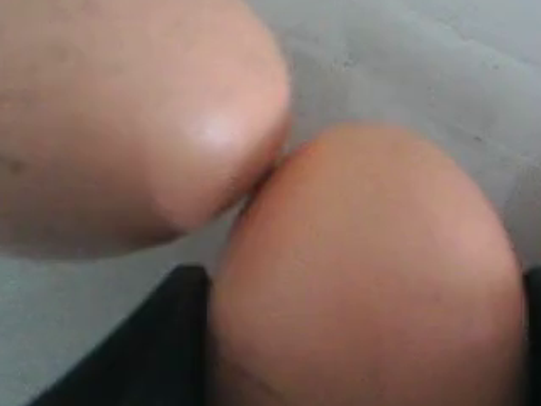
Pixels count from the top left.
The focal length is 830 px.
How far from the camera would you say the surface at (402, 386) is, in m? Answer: 0.093
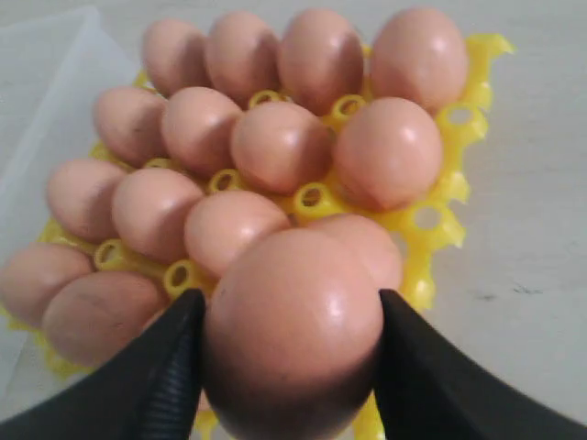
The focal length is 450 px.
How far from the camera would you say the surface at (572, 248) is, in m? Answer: 0.191
